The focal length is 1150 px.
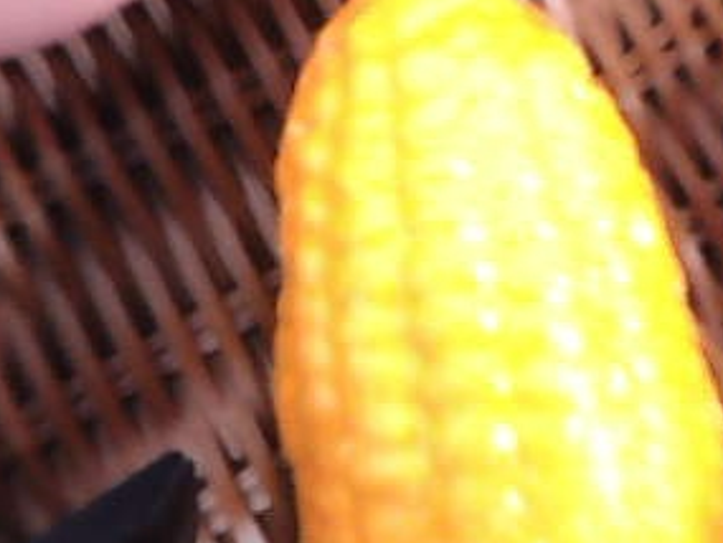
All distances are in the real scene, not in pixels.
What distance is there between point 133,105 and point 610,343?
7.2 cm

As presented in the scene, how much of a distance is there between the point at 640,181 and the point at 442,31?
0.026 m

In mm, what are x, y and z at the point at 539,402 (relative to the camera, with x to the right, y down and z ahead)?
(16, 12, 105)

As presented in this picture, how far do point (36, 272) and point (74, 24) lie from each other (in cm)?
3.5

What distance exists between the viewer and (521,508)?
105 mm

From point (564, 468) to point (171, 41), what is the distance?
0.252ft

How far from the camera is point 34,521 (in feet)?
0.494

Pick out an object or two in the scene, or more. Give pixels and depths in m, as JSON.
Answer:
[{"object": "yellow corn", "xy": [503, 432], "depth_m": 0.105}]

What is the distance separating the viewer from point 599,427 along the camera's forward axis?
0.106 metres

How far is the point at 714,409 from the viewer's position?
11.7 cm

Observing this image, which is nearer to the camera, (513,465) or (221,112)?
(513,465)

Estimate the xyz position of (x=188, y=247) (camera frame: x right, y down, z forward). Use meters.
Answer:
(-0.022, -0.003, 0.149)

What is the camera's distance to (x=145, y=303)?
0.489ft

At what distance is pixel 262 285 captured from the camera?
149mm

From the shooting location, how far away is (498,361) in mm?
105

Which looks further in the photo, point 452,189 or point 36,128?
point 36,128

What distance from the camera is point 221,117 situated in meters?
0.149
